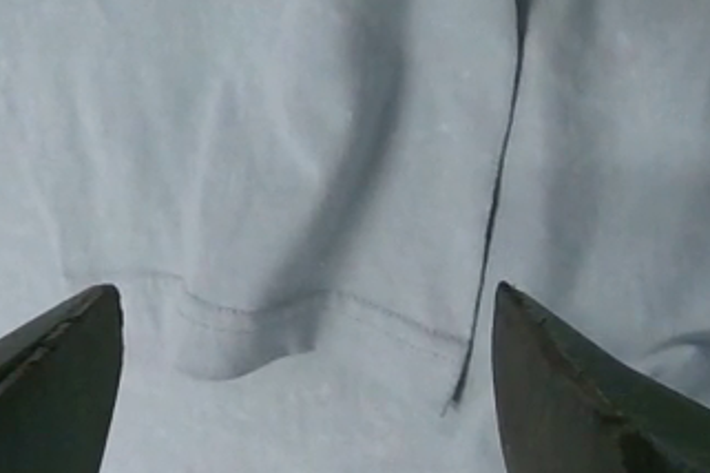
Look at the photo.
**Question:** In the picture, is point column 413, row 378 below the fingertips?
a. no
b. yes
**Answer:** b.

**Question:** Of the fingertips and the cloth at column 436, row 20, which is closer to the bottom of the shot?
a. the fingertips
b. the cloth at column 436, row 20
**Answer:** a.

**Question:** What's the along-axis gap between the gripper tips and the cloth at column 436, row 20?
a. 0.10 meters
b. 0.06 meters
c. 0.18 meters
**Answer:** a.

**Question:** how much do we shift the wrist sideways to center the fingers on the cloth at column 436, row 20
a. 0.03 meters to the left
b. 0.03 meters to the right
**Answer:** b.

